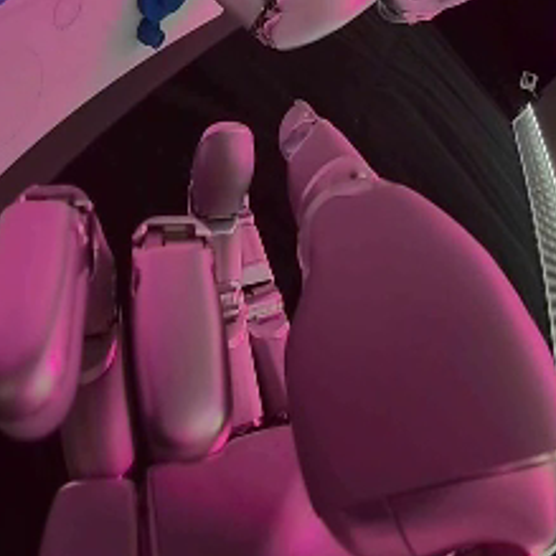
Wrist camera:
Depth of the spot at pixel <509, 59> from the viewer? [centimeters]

around 219.8 cm

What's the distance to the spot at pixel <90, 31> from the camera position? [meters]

around 0.212 m

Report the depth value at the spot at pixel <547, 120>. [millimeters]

around 2067 mm

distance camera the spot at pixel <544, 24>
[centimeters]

around 186.6 cm

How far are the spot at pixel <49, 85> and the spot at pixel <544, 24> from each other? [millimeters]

around 3209 mm

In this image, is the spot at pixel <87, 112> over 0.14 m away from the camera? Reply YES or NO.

YES

